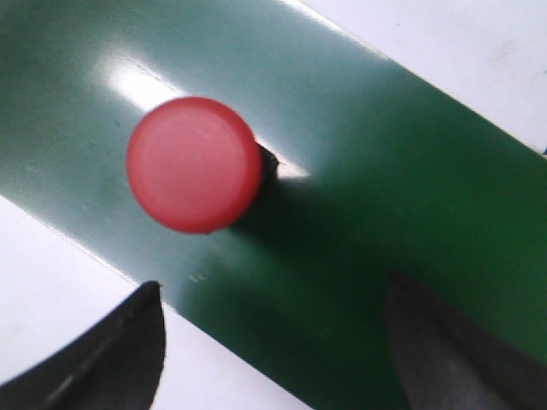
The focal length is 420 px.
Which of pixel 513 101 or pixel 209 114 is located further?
pixel 513 101

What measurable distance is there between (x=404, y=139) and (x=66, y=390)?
16.3cm

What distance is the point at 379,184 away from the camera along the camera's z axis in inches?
7.47

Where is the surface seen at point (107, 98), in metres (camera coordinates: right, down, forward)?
(-0.075, -0.044, 0.195)

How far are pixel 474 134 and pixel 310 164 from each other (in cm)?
7.3

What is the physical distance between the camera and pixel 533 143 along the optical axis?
25.6 centimetres

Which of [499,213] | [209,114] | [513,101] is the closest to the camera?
[209,114]

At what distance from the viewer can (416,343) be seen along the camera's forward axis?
0.311ft

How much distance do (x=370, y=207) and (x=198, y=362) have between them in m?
0.154

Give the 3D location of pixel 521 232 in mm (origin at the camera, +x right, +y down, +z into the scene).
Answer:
(111, 17, 188)

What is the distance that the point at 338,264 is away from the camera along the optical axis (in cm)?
19.1

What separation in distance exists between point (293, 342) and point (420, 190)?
89mm

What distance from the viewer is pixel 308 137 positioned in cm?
19.1

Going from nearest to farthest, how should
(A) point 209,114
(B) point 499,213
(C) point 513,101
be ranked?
1. (A) point 209,114
2. (B) point 499,213
3. (C) point 513,101

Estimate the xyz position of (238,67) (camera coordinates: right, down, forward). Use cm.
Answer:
(-1.4, -5.8, 19.2)

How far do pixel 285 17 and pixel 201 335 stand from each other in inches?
7.50

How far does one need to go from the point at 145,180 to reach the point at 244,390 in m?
0.213

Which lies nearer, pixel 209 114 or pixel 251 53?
pixel 209 114

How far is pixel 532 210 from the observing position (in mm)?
188

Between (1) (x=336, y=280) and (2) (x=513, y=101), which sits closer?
(1) (x=336, y=280)

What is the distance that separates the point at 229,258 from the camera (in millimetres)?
193

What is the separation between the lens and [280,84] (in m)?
0.191

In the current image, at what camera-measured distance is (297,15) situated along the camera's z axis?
19.1cm
